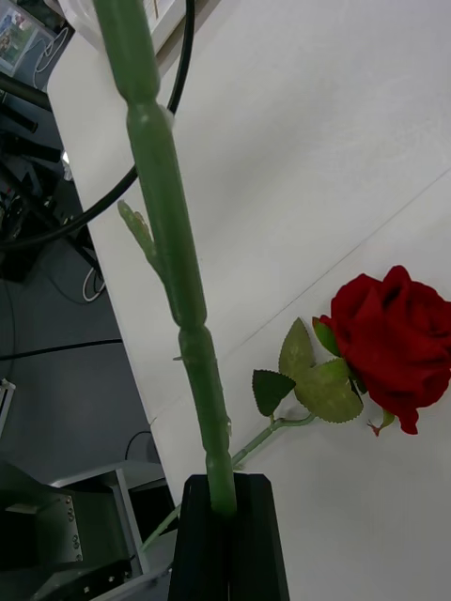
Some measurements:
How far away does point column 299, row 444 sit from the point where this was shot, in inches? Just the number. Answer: 10.9
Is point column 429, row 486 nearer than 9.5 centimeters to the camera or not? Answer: no
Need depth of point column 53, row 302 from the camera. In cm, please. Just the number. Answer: 219.6
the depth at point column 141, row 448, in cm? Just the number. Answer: 146.7
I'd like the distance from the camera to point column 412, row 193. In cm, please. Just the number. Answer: 27.1
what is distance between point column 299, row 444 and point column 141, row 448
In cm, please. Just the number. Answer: 133.5
